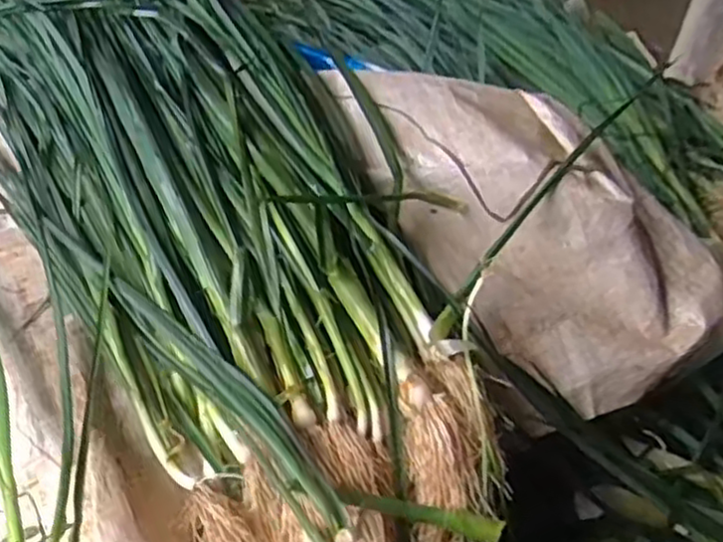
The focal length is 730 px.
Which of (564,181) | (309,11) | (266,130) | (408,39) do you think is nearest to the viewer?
(266,130)

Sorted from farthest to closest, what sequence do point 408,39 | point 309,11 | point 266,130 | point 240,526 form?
point 309,11 → point 408,39 → point 266,130 → point 240,526

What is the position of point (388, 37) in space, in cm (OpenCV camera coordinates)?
(3.2, -33.1, 106.3)

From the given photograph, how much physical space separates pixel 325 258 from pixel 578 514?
351 mm

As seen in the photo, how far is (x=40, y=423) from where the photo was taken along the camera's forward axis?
491 mm

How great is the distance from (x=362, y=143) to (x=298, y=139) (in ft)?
0.344

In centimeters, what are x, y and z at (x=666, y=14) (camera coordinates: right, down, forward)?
(56.5, -48.5, 151.6)

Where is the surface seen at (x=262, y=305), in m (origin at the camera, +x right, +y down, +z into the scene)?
(-0.076, 0.026, 0.539)

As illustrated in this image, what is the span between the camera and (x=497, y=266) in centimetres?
67.9

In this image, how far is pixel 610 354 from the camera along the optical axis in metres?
0.667

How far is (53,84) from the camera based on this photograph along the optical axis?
66.2 cm

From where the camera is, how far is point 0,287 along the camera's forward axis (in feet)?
1.846

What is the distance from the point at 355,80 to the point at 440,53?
0.321m

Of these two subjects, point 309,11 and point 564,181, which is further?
point 309,11

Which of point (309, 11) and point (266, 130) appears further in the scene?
point (309, 11)

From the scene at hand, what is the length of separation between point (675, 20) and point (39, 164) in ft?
4.189

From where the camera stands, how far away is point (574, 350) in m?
0.654

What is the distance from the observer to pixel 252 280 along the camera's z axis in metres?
0.546

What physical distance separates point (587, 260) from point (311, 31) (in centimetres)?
56.8

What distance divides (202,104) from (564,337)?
1.230 ft

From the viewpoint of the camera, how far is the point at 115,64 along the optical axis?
0.653m

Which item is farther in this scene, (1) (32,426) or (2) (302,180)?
(2) (302,180)

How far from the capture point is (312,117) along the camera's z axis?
0.659 meters
